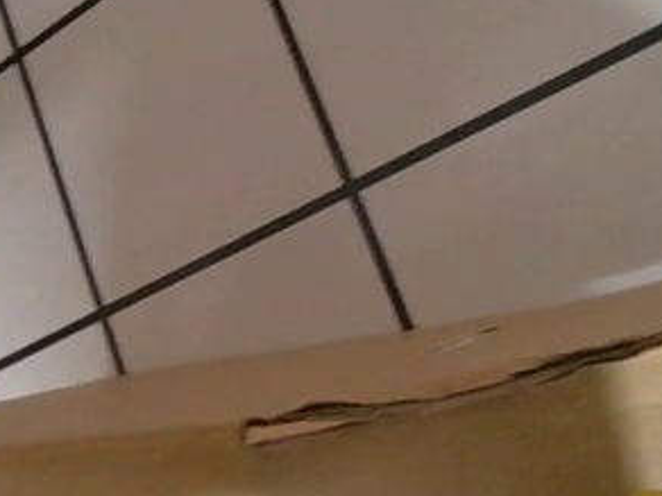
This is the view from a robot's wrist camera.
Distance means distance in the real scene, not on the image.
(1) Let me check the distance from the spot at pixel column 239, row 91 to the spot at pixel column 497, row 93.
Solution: approximately 8.0 cm
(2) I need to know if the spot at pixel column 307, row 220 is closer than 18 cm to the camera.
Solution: no
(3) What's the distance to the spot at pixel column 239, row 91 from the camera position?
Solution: approximately 27.4 cm
